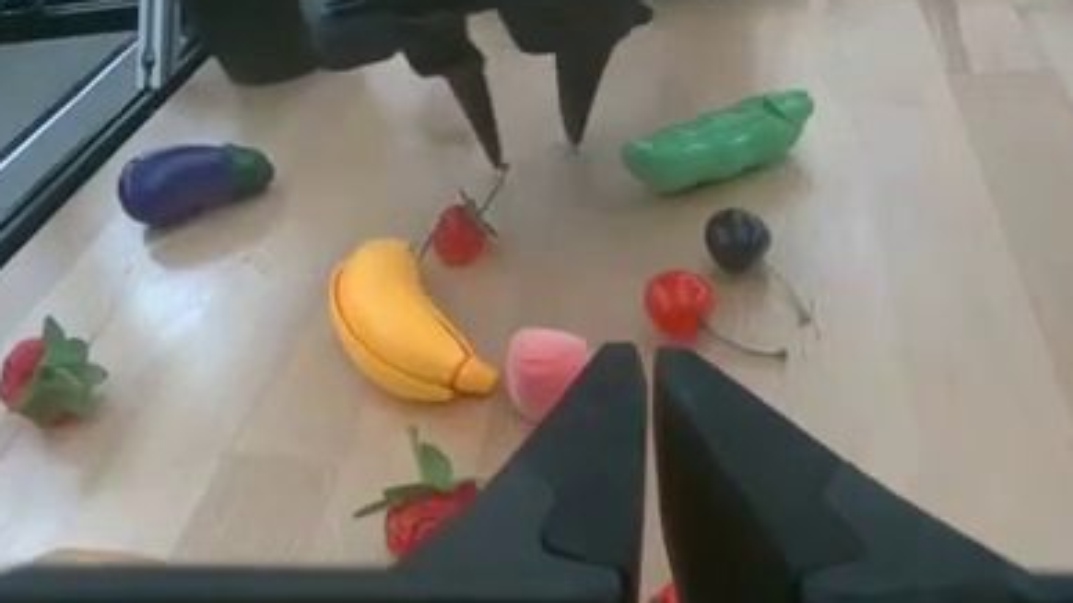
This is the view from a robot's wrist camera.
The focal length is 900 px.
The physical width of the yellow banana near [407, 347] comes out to 3 centimetres.
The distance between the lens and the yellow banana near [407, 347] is 32 centimetres.
